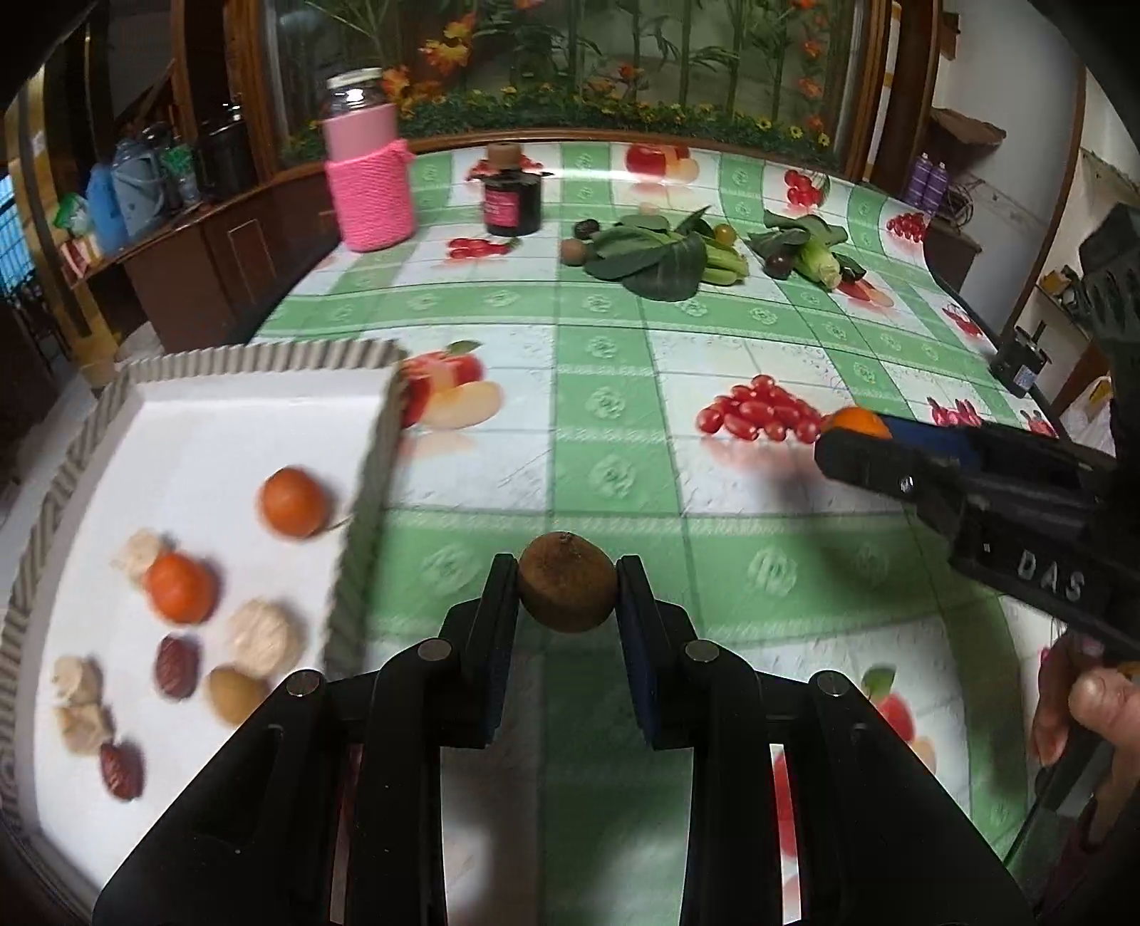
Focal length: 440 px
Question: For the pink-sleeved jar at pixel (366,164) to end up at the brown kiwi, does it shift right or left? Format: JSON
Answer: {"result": "right"}

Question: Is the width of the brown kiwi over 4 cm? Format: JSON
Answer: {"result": false}

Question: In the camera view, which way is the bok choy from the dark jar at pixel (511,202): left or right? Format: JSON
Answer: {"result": "right"}

